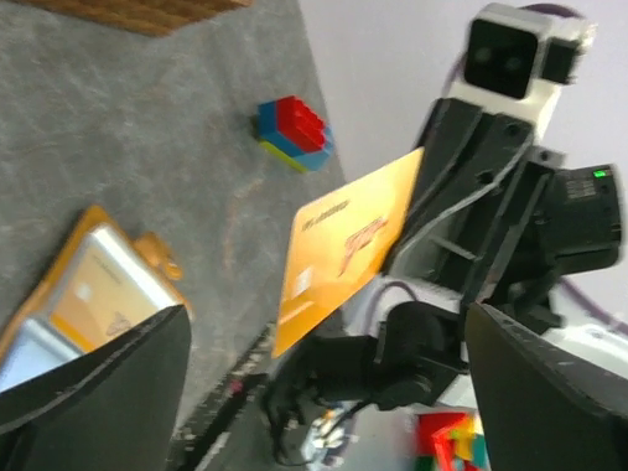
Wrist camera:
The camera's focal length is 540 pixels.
The orange credit card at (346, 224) is the target; the vertical direction the red-and-blue block at (294, 133) needs to travel in the image is down.
the red-and-blue block at (294, 133) is the destination; in depth from the camera, the orange credit card goes farther
To line the red-and-blue block at (294, 133) up with the gripper, the robot's other arm would have to move it in this image to the right.
